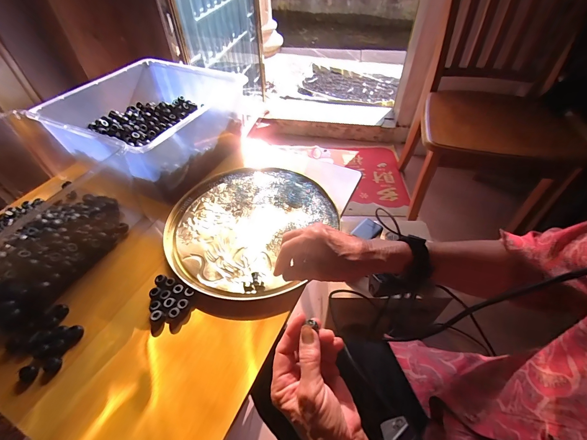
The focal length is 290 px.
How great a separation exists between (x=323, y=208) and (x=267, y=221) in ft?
0.34

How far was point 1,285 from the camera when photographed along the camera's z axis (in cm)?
39.7

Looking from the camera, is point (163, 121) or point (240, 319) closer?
point (240, 319)

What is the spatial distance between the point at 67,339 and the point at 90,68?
0.60 metres

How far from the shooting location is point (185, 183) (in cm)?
58.2

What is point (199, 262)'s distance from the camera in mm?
463

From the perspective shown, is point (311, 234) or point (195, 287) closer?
point (311, 234)

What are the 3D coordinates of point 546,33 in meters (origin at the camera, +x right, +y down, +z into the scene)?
(0.866, -0.641, 1.000)

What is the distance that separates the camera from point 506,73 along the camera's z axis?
1.01 metres

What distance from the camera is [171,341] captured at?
38.5 cm

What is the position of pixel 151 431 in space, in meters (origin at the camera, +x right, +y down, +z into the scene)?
(-0.155, 0.232, 0.320)

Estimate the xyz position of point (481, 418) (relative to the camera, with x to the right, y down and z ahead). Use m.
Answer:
(0.208, 0.220, 0.323)

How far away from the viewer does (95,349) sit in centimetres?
38.0

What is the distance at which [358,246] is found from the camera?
0.35m

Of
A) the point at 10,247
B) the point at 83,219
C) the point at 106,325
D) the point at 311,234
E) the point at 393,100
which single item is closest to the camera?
the point at 311,234

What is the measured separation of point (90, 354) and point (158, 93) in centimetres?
62.8

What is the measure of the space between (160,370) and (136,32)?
0.79 m

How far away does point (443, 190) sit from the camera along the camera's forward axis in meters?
1.38

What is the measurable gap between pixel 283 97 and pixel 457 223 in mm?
1358

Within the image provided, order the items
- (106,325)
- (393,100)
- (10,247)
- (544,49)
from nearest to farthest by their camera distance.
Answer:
(106,325), (10,247), (544,49), (393,100)

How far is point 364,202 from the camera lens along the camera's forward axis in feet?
4.18

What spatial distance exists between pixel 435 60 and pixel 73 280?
1480 mm

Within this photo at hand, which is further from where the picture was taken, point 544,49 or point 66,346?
point 544,49
